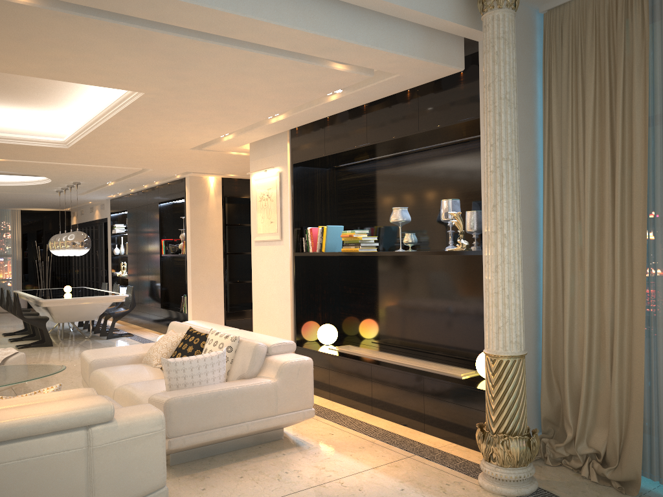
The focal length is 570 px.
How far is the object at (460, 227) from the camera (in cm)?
427.8
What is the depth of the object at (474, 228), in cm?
445.7
